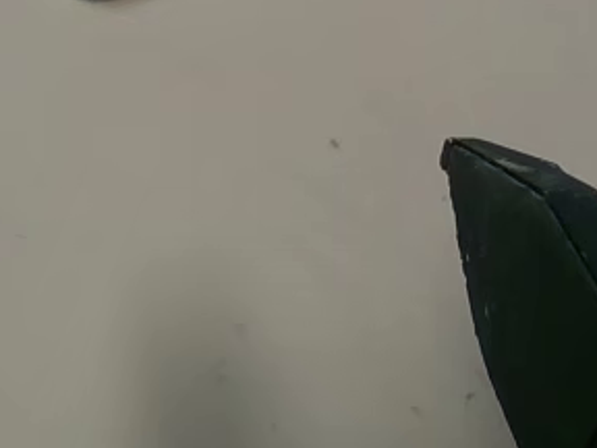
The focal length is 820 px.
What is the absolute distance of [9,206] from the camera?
0.665 ft

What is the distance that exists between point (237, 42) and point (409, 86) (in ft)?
0.150

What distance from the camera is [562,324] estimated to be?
0.098m

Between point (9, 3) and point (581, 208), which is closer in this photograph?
point (581, 208)

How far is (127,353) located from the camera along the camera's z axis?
0.652 ft

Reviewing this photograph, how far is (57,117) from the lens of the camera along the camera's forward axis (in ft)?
0.682

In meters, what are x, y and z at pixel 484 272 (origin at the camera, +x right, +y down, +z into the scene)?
(0.024, 0.006, 0.116)

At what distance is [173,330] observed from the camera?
7.90 inches

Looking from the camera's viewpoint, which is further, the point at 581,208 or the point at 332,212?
the point at 332,212

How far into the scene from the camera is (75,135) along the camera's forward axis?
0.207 metres

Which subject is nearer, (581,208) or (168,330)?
(581,208)

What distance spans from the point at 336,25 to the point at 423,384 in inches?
3.62

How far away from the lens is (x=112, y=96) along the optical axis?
21.0cm

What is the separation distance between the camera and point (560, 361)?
9.8 cm

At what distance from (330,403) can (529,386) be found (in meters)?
0.101

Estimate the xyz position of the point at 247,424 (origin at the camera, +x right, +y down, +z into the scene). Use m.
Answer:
(-0.013, 0.046, 0.198)

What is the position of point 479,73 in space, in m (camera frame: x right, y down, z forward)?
(0.046, -0.039, 0.218)

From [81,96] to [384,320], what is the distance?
95mm

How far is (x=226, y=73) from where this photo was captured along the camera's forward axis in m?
0.214

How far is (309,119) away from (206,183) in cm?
3.1

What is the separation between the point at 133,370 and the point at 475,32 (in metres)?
0.122
